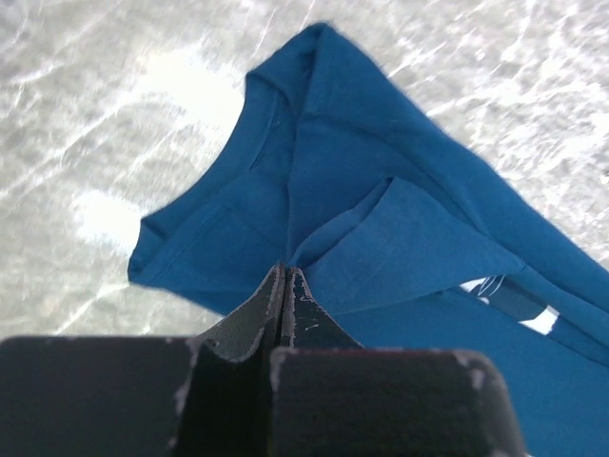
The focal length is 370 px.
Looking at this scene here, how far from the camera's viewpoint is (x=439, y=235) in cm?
31.0

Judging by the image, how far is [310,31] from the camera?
0.900 feet

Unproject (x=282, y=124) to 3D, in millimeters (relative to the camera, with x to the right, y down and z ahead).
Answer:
(-16, -81, 284)

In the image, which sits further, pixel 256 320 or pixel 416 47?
pixel 416 47

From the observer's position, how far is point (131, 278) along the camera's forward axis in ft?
0.906

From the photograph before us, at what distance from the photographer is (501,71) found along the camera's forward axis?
1.027ft

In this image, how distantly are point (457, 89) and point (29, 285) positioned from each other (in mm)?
368

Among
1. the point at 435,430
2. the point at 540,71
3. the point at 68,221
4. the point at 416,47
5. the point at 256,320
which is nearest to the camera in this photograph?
the point at 435,430

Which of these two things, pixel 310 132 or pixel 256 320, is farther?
pixel 310 132

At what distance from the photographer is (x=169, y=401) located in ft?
0.103

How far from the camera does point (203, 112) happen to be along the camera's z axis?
27.5cm

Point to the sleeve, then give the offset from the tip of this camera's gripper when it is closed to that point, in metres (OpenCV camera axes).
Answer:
[400,238], offset (0.085, -0.012, 0.156)

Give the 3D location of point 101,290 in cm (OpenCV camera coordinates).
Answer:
(-15.4, 4.6, 28.3)

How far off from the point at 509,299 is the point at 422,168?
15.9 centimetres

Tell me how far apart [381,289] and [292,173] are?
117 millimetres

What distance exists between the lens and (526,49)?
314mm

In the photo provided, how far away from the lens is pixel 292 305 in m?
0.102

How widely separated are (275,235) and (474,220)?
0.172 m
